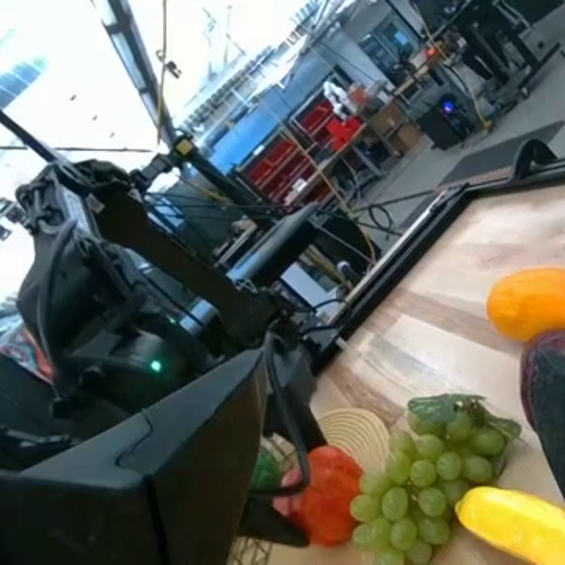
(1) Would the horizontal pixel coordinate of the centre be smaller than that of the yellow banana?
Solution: yes
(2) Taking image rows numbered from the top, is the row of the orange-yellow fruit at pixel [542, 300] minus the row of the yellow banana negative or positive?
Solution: negative
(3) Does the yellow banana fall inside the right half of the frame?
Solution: yes
